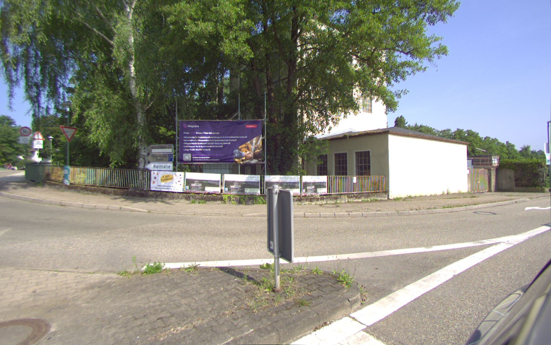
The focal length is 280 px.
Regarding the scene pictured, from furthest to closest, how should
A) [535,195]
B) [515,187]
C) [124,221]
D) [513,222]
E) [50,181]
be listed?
[515,187] > [535,195] > [50,181] > [513,222] > [124,221]

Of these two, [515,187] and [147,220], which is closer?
[147,220]

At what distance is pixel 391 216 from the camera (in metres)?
9.50

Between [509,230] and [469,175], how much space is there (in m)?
15.6

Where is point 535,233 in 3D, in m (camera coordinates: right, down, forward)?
(6.38, 1.51, 6.90)

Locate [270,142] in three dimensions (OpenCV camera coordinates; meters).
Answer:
(-0.06, -1.20, 13.12)

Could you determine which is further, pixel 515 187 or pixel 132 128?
pixel 515 187

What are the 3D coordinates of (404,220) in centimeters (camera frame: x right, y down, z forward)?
(402, 149, 863)

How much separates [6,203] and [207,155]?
7.09 m

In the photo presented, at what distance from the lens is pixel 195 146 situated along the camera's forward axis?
1163 cm

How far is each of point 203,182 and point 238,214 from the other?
2878 millimetres

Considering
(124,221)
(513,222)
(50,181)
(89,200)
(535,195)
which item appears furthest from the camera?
(535,195)

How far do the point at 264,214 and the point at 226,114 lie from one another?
9837 millimetres

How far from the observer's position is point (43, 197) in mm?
10912

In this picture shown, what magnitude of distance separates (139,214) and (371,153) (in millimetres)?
11777

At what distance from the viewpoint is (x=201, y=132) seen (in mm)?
11688

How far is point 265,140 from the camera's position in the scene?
38.3ft

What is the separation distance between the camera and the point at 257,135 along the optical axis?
11663mm

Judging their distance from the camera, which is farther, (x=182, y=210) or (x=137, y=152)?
(x=137, y=152)

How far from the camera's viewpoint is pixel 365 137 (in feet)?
51.8

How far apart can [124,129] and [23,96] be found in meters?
5.05

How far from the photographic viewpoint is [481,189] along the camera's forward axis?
2263cm

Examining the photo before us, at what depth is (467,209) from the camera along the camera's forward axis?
1157cm
